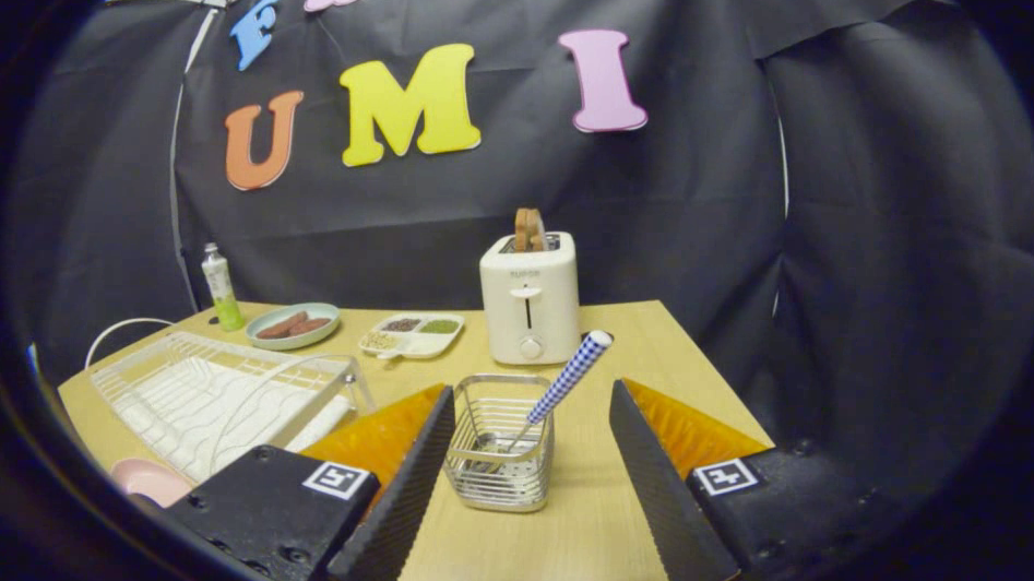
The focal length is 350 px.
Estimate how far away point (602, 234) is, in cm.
74.5
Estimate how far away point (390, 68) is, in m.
0.688
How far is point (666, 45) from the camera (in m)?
0.654
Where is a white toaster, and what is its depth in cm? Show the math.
Position in the image: (526, 277)
Edges: (484, 303), (578, 295)
Apparent size = sqrt((578 - 484)^2 + (303 - 295)^2) = 94 px
Actual size ≈ 11.8 cm
Depth = focal length * actual size / apparent size = 350 * 11.8 / 94 = 43.9 cm
